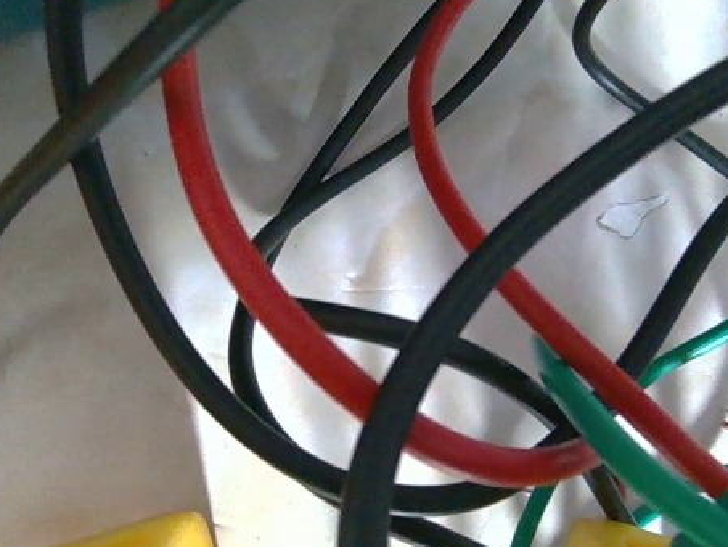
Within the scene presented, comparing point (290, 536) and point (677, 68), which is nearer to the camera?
point (290, 536)

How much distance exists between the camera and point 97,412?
0.09m

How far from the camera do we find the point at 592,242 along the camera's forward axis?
118 millimetres

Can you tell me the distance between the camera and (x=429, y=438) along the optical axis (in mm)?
64

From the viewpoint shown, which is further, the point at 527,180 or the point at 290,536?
the point at 527,180

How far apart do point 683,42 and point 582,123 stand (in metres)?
0.03

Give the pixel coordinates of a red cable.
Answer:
(278, 296)

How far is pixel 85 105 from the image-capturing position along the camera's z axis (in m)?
0.06

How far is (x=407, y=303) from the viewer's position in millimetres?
108

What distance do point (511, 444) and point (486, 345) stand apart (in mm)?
17

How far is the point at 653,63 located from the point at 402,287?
7.4 centimetres

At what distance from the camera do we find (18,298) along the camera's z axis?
9.5 cm

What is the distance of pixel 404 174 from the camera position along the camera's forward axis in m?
0.11

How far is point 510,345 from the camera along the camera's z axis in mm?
110

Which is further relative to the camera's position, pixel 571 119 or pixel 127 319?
pixel 571 119

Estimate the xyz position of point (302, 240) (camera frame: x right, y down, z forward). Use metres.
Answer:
(-0.010, -0.005, 0.107)

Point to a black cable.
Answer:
[381,538]

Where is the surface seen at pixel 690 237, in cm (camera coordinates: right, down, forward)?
(6.4, -0.7, 12.3)
